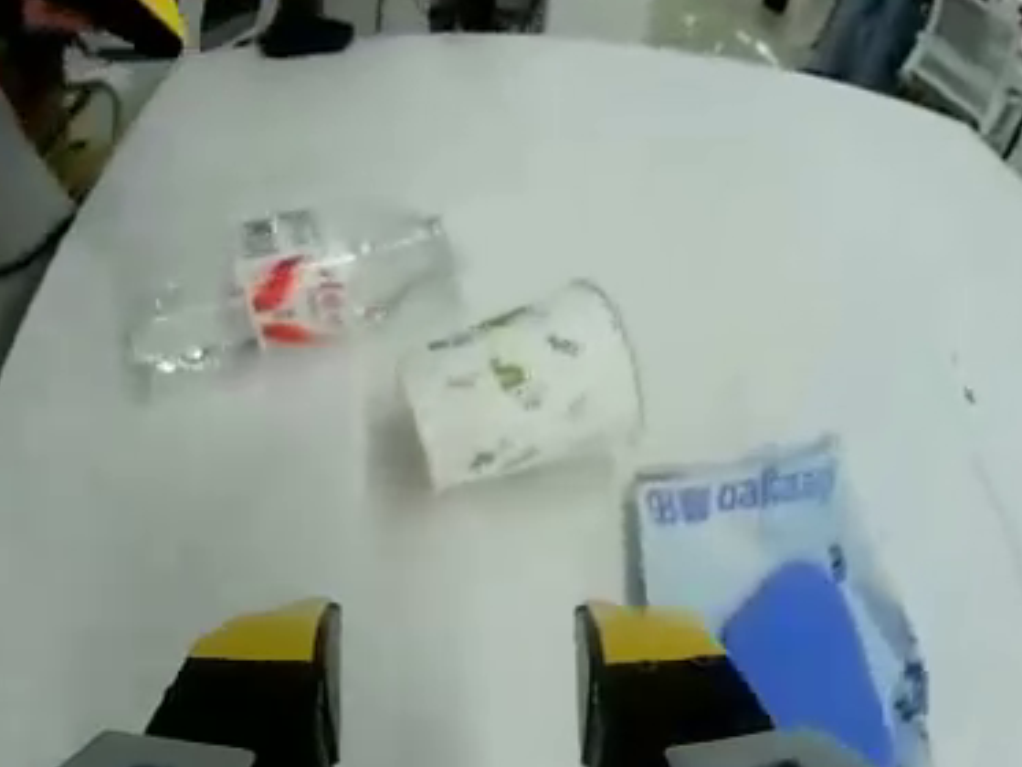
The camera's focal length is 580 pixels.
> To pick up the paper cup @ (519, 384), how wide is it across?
5.5cm
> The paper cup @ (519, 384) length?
7.9cm
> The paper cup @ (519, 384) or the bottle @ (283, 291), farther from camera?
the bottle
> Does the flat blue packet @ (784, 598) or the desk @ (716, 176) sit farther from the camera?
the desk
